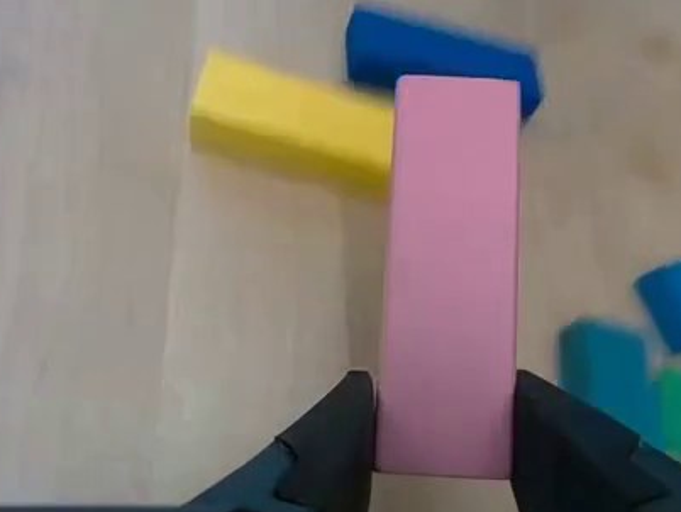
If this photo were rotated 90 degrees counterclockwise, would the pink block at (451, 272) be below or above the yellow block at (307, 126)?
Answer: above
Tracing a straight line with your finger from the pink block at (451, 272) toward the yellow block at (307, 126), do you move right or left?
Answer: left
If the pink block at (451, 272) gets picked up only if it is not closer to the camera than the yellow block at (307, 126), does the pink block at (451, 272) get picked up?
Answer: no
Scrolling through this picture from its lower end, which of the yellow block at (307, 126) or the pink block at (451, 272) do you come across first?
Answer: the pink block
